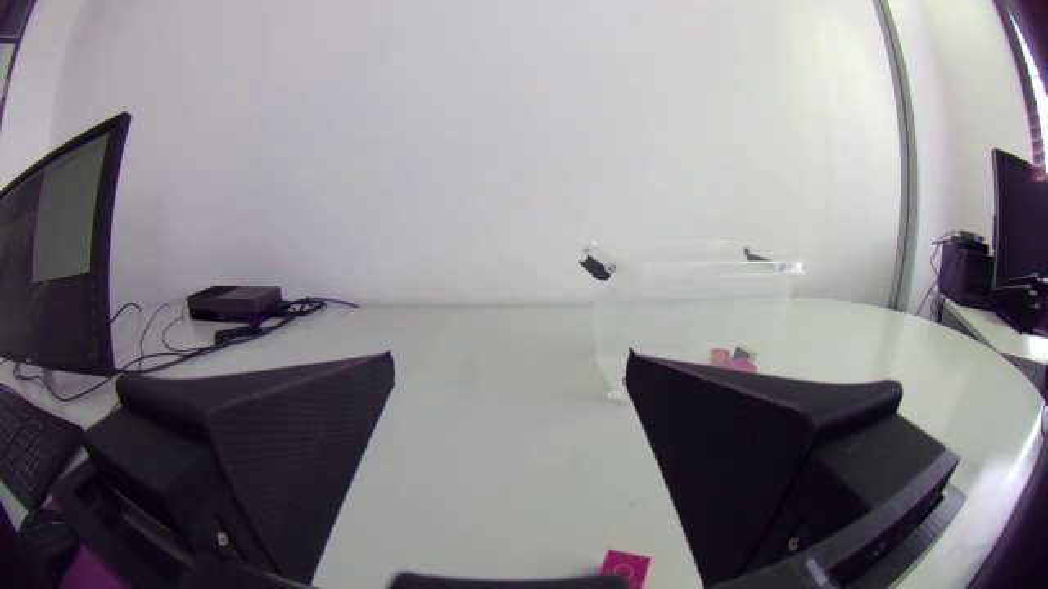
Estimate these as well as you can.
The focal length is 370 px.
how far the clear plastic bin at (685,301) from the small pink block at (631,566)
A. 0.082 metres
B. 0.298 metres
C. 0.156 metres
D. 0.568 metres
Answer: B.
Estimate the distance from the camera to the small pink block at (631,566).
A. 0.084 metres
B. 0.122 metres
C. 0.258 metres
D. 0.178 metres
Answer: D.
